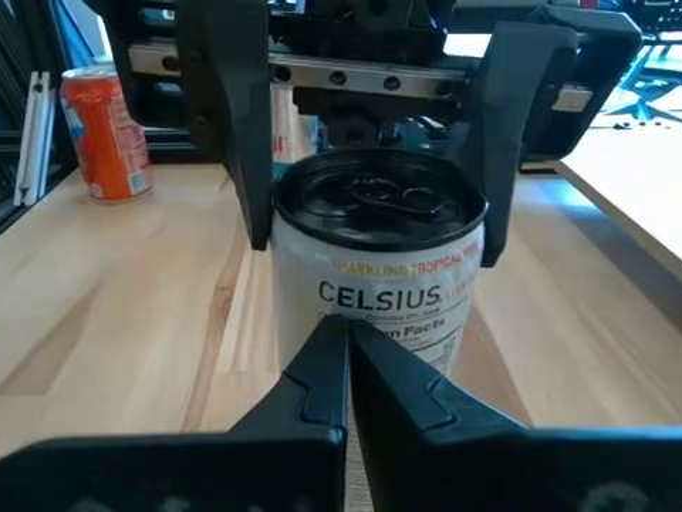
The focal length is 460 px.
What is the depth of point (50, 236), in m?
0.41
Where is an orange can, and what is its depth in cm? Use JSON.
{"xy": [107, 134], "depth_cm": 42.4}
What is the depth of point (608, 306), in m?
0.32
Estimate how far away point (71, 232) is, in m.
0.42
